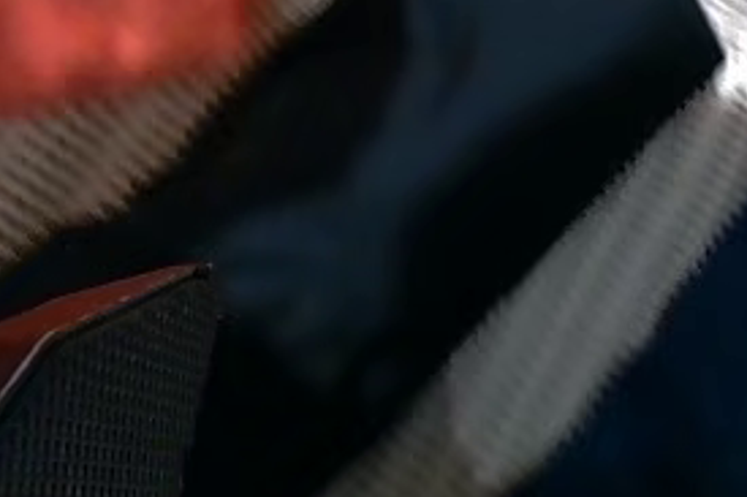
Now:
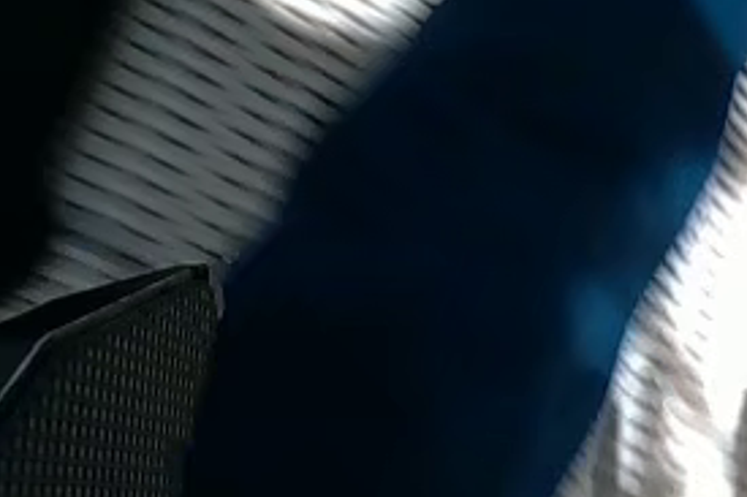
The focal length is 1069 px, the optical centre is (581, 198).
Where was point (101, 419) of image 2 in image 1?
on the gripper
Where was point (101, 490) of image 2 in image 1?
on the gripper
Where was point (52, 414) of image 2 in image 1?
on the gripper
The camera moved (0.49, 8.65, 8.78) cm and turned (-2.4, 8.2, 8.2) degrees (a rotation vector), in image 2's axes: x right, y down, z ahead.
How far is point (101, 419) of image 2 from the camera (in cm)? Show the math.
Same point in image 1: it moves with the camera, so can't triangulate
Depth by eye: about 8.4 cm
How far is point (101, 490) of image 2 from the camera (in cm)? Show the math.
Same point in image 1: it moves with the camera, so can't triangulate
Depth by eye: about 8.3 cm
